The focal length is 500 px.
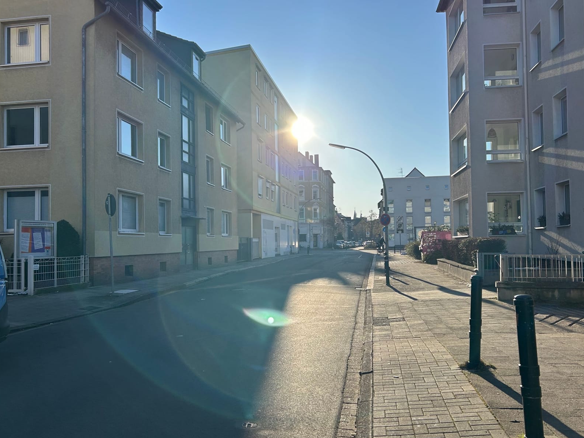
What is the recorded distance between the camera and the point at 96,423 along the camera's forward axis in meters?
4.40

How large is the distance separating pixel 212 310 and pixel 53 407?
6493mm

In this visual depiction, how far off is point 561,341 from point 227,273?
16.8m

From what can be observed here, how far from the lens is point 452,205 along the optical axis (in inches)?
907

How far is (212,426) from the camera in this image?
4365 millimetres

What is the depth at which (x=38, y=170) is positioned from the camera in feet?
53.7

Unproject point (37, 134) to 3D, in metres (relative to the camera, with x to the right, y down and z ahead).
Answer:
(-8.44, -2.81, 16.63)

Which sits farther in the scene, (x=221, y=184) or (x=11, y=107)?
(x=221, y=184)

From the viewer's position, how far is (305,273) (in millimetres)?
22637

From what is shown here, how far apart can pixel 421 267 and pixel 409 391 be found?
20.7m

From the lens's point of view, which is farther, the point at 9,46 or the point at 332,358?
the point at 9,46

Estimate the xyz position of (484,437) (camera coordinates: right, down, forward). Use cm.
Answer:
(145, 165, 381)

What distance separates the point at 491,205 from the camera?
19.7 meters

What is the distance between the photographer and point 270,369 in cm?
630

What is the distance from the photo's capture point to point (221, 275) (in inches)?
847

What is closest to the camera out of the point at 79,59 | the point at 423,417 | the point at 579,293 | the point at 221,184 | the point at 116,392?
the point at 423,417

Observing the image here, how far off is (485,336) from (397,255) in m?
36.4

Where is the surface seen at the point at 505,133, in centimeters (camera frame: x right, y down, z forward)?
(834, -333, 1970)

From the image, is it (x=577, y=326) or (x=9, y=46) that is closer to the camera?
(x=577, y=326)

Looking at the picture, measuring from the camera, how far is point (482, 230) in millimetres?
19452

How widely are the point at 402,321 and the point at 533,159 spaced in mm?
11325

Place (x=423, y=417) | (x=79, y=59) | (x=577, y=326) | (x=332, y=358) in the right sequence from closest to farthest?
(x=423, y=417) < (x=332, y=358) < (x=577, y=326) < (x=79, y=59)

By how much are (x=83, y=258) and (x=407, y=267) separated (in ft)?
52.1
